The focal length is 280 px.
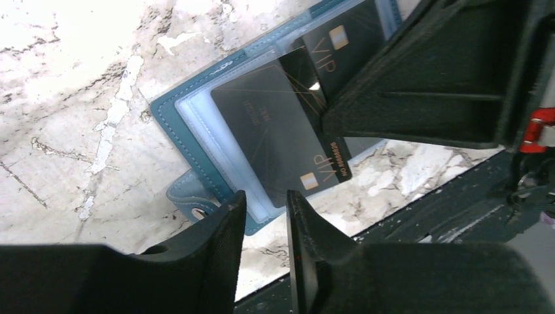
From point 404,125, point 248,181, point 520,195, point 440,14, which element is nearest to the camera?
point 440,14

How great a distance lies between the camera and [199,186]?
16.4cm

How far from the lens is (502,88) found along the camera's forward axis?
0.11 metres

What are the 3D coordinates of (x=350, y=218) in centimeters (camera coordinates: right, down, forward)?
(5.6, 4.6, 22.5)

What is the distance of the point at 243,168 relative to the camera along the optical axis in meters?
0.17

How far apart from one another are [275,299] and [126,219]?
5.11 inches

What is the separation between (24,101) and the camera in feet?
0.41

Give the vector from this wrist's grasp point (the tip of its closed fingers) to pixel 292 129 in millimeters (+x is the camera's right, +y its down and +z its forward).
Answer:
(14, -36, 12)

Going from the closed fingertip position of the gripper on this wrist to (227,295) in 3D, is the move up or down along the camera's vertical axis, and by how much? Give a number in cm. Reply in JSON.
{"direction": "down", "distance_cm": 2.6}

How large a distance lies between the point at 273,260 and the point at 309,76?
133 millimetres

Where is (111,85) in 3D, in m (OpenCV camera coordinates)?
(-0.081, -0.036, 0.136)

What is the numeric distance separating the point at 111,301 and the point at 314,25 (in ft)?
0.51

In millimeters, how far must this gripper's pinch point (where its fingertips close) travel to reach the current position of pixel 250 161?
26

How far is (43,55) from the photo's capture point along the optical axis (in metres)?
0.12

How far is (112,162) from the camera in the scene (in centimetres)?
14.7

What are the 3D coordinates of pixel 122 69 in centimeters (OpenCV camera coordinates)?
(-7.6, -4.4, 13.5)

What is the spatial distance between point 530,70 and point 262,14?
4.76 inches

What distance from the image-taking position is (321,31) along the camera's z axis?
0.512 ft

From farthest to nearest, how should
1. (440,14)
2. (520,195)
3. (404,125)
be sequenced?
(520,195) > (404,125) > (440,14)

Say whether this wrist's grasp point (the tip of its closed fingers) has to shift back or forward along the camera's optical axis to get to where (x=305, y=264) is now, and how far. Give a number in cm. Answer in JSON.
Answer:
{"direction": "back", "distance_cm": 8.5}

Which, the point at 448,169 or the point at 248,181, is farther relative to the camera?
the point at 448,169

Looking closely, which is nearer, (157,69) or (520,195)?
(157,69)

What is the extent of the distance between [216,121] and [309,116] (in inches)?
2.03

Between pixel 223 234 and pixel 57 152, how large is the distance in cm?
10.6

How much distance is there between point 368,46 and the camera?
0.17 metres

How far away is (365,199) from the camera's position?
225mm

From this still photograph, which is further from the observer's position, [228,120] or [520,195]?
[520,195]
